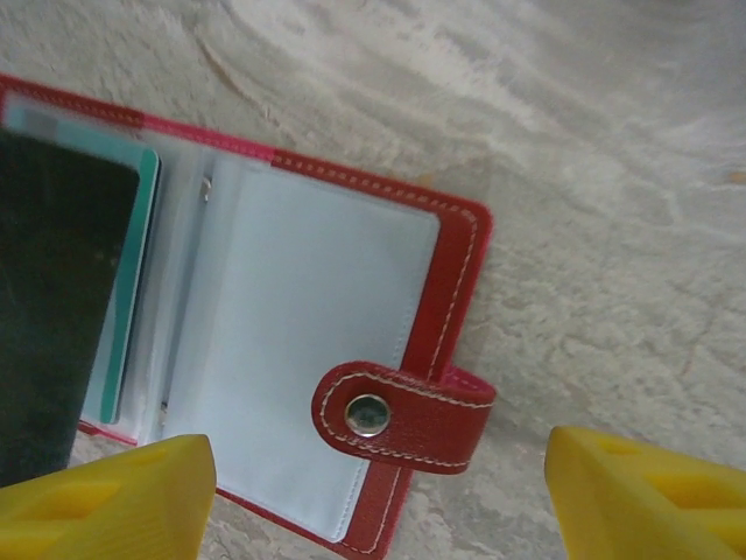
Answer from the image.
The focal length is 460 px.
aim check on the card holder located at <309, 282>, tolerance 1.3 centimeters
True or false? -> False.
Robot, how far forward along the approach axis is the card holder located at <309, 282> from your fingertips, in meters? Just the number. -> 0.042
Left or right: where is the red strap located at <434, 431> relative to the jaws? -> right
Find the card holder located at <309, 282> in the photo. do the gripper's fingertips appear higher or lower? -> Lower.
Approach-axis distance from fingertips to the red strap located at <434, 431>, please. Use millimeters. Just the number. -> 7
